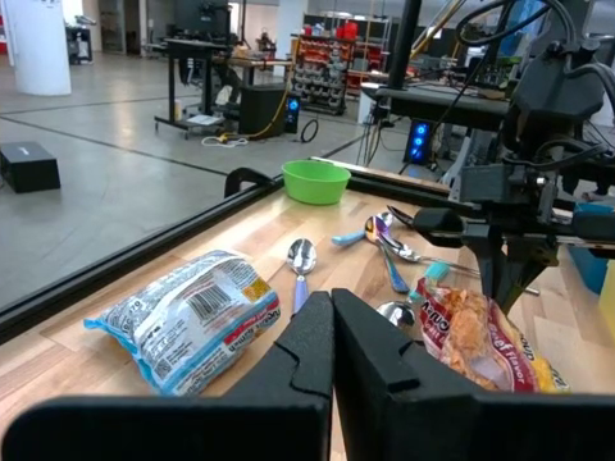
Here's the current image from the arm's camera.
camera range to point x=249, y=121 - 4296 mm.
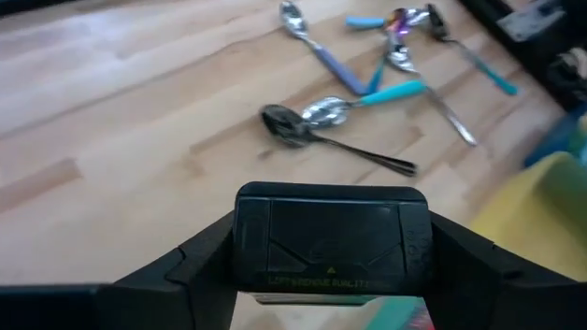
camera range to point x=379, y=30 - 469 mm.
